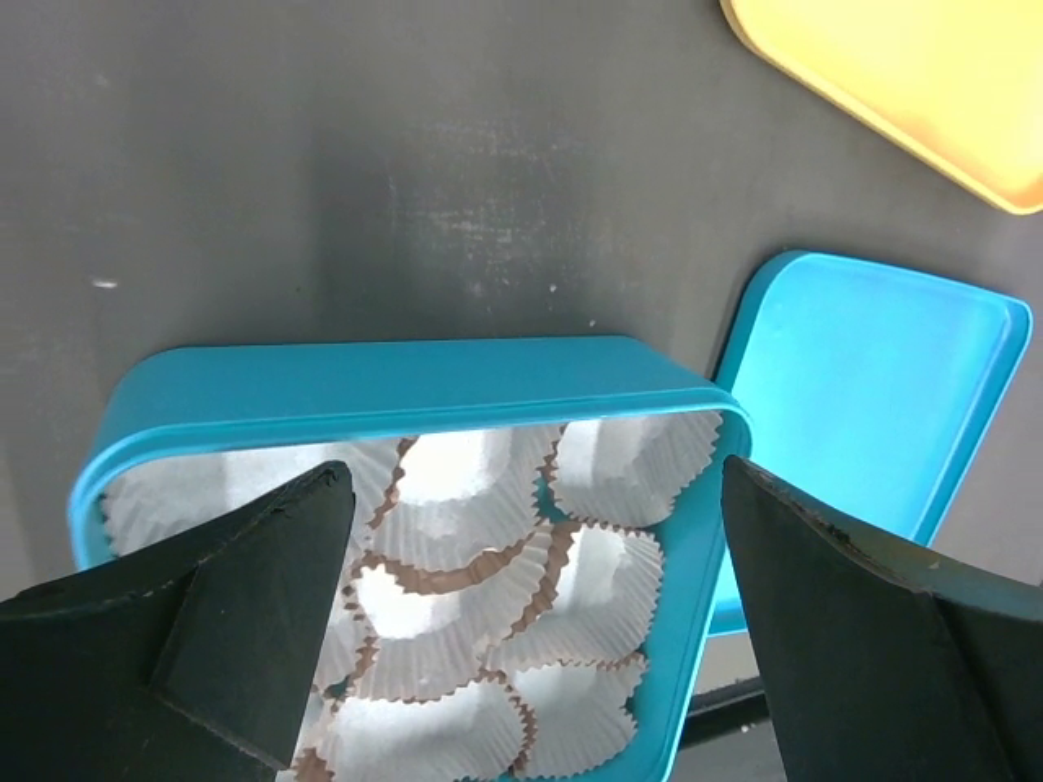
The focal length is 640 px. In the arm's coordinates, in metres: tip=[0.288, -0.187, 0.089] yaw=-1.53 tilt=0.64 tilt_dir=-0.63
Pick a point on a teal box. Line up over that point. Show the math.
Teal box: pixel (408, 375)
Spot straight below the gripper: (444, 376)
Gap right in the image ~ -0.017 m
Gap up in the image ~ 0.013 m
Image right, in the arm's axes = (cos(yaw), sin(yaw)) = (cos(-1.53), sin(-1.53)) = (0.041, -0.999)
Image up, in the arm's axes = (-sin(yaw), cos(yaw)) = (0.999, 0.041)
Move = gap right * image right + gap up * image up = -0.017 * (0.041, -0.999) + 0.013 * (0.999, 0.041) = (0.012, 0.018) m
New position = tip + move = (0.288, -0.187) + (0.012, 0.018) = (0.300, -0.169) m
Length of the move = sqrt(0.012**2 + 0.018**2) = 0.022 m
Lined up already (within 0.02 m)? 0.022 >= 0.02, so no
